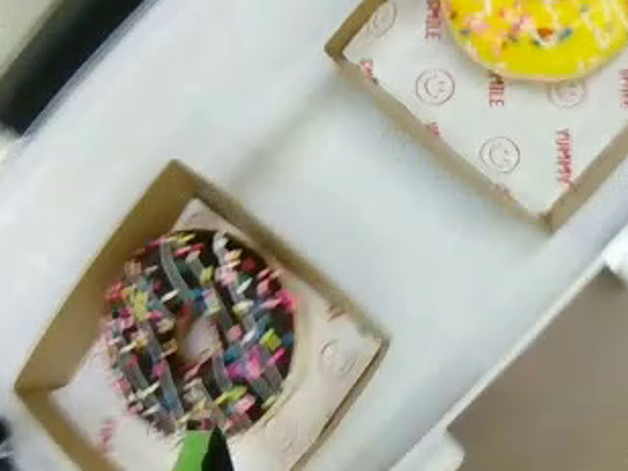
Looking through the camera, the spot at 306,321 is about 313 millimeters away.
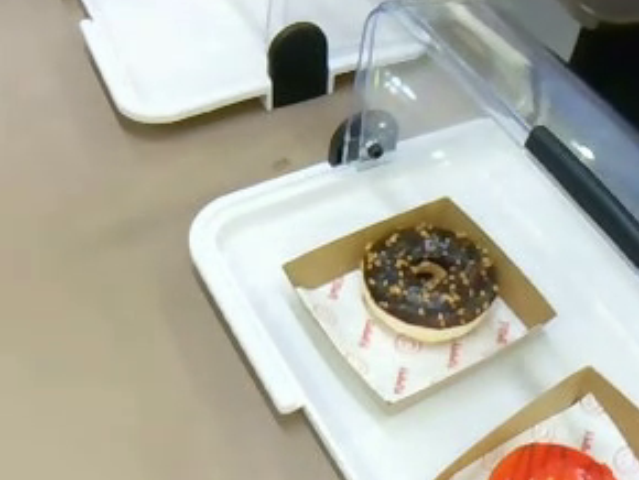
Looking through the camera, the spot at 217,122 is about 683 millimeters away.
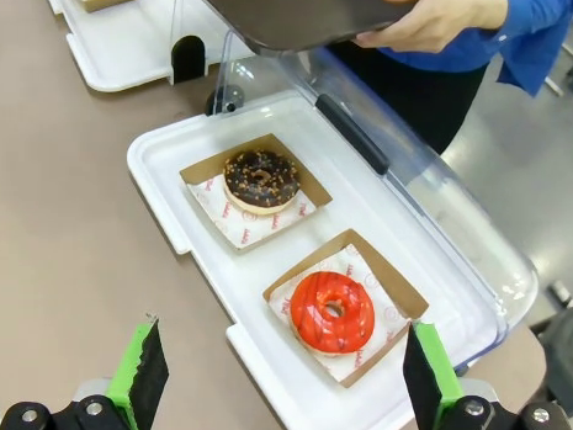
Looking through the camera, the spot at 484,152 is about 2165 millimeters away.
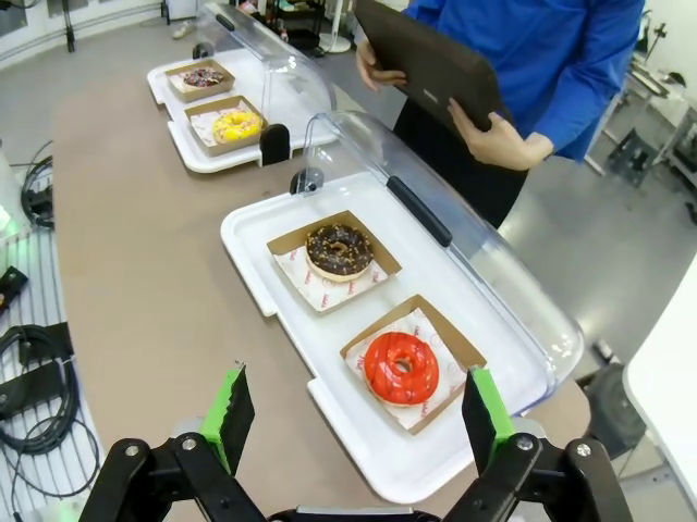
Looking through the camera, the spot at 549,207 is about 2280 millimeters away.
